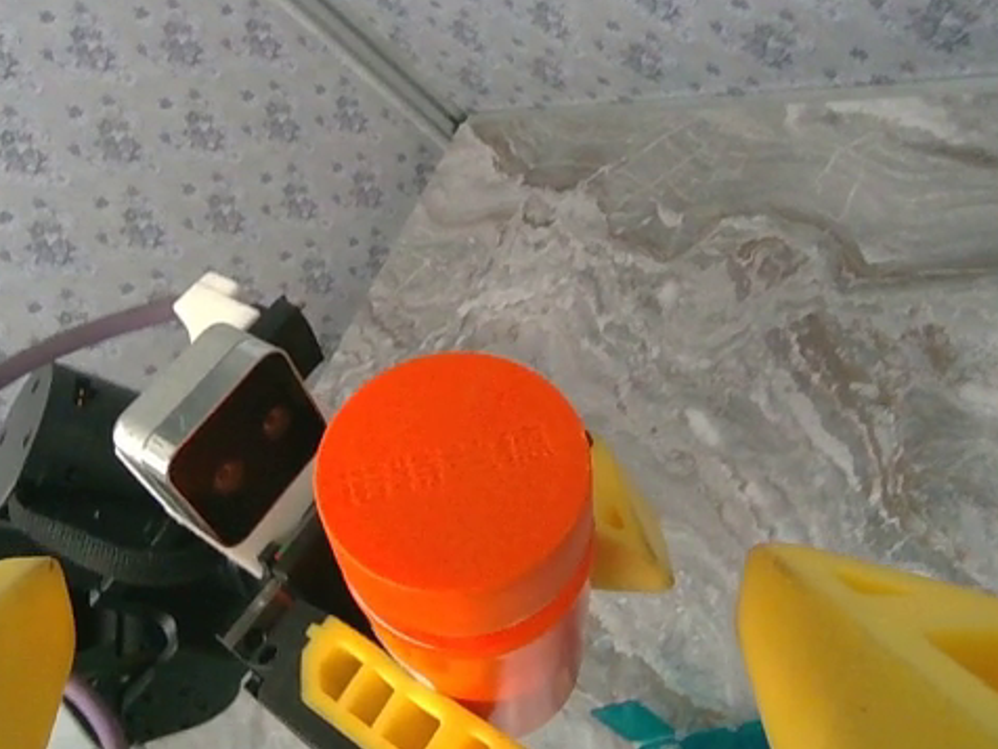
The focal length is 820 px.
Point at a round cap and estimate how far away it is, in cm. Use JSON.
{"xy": [456, 468], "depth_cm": 14.5}
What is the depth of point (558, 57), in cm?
75.6
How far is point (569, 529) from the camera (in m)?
0.135
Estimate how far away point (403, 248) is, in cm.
87.9
